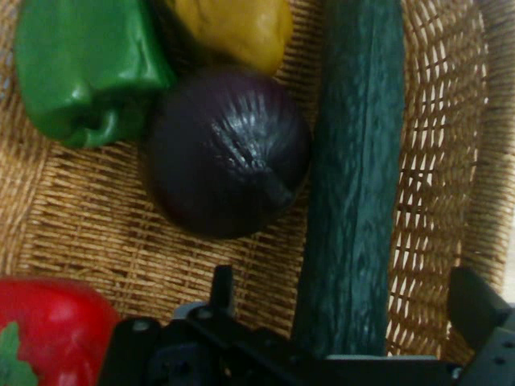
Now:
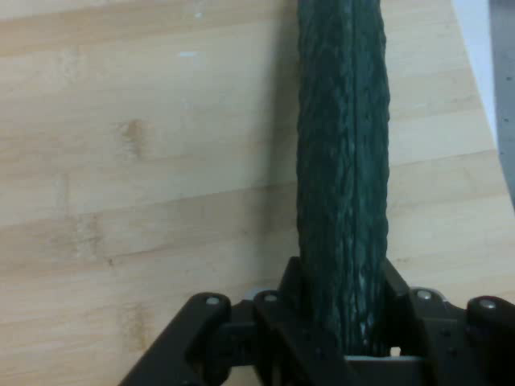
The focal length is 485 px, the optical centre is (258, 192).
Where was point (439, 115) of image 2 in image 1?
out of view
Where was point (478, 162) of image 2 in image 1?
out of view
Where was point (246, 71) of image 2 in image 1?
out of view
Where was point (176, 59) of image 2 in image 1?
out of view
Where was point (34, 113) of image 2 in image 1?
out of view
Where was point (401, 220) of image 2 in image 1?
out of view
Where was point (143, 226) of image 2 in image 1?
out of view
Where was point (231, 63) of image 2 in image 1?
out of view
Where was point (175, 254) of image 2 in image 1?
out of view
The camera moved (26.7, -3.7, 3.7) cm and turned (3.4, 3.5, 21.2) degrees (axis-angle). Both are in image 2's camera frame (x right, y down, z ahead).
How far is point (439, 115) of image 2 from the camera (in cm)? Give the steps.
Same point in image 1: out of view, so can't triangulate
Depth by eye ~ 26.5 cm
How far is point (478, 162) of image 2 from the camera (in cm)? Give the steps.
Same point in image 1: out of view, so can't triangulate
Depth by eye ~ 25.9 cm
